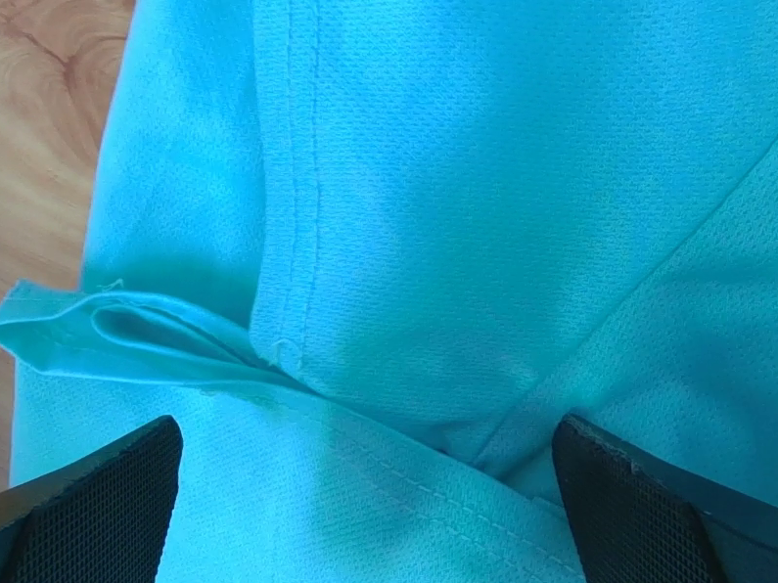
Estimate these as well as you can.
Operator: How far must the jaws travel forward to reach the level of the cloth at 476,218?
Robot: approx. 2.9 centimeters
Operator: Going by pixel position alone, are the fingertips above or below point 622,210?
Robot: below
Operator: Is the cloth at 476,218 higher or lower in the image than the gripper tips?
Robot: higher
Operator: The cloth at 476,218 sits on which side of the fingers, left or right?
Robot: right
